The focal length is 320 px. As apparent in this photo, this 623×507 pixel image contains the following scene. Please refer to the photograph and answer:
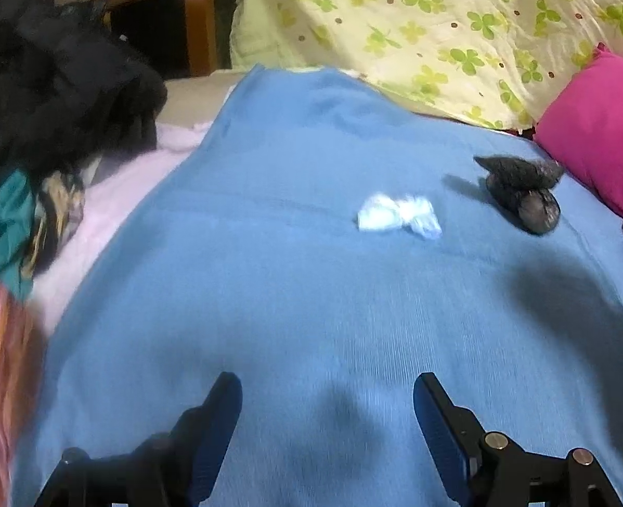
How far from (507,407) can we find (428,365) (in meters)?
0.062

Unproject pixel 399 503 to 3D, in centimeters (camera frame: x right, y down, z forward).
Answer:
(4.4, 12.6, 12.2)

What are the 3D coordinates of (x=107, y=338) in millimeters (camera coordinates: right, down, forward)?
(-155, 58, 200)

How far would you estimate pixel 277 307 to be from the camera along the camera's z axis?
222 mm

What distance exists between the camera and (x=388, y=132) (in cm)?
51.2

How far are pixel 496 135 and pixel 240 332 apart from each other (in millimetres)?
697

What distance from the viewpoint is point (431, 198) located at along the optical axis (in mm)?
342

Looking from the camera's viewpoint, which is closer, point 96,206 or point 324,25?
point 96,206

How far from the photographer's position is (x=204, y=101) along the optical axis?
1.920ft

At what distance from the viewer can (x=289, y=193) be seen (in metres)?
0.340

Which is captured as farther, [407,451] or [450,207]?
[450,207]

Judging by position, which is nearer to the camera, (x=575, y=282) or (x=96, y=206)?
(x=575, y=282)

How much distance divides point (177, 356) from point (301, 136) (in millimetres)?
390

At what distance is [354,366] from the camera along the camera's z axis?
185mm

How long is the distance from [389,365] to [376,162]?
296mm

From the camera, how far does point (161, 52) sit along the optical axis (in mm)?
724

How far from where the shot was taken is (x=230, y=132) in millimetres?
483

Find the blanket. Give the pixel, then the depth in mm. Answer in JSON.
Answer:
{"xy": [326, 303], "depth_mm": 224}
